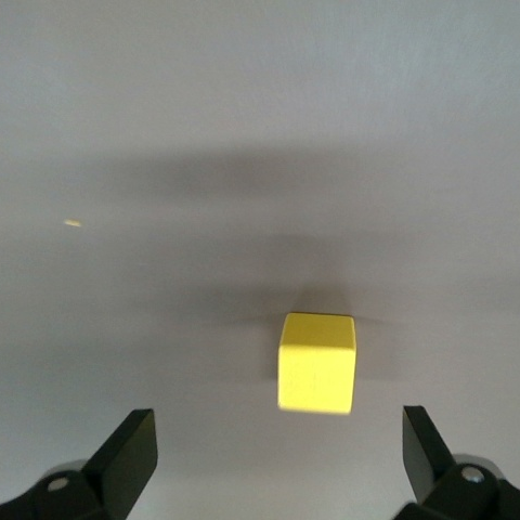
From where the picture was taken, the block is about 263 mm away.
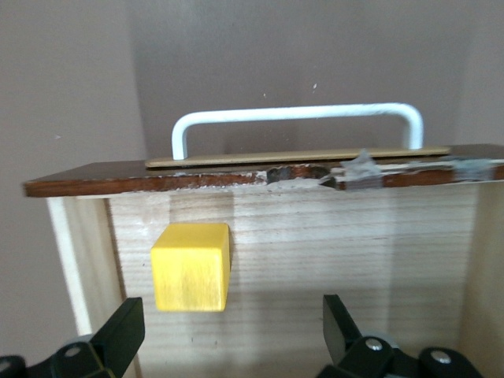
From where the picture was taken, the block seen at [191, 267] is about 190 mm away.
